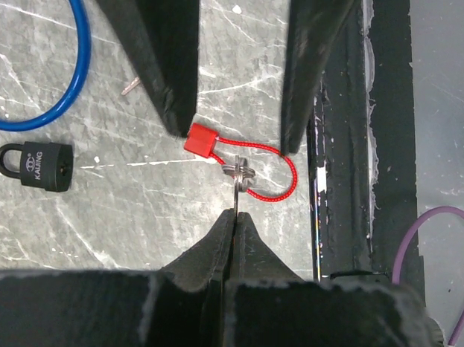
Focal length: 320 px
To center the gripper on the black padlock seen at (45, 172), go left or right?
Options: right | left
left
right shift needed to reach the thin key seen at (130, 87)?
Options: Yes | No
No
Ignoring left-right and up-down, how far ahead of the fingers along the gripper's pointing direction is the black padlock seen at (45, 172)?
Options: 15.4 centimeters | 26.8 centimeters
15.4 centimeters
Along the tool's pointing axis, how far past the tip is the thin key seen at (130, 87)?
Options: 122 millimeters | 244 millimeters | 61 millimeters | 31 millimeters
244 millimeters
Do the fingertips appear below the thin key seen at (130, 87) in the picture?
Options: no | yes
yes
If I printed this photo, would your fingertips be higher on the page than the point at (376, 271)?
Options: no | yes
yes
